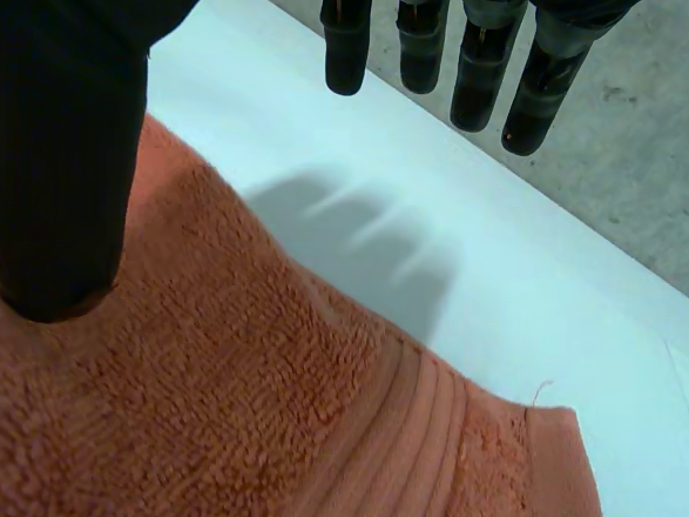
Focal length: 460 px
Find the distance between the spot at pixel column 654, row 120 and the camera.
41.6 cm
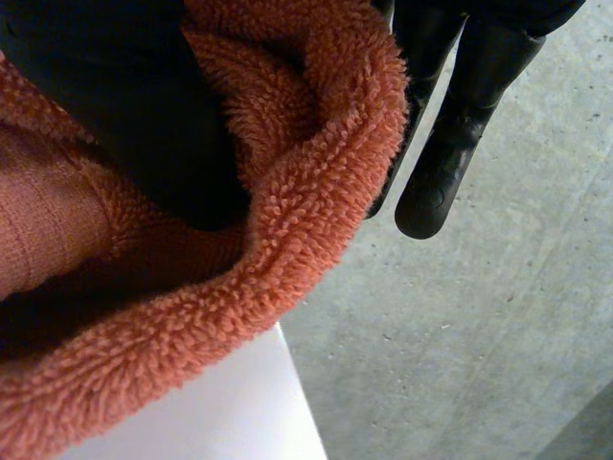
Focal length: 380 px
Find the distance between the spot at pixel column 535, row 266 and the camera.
66.6 cm
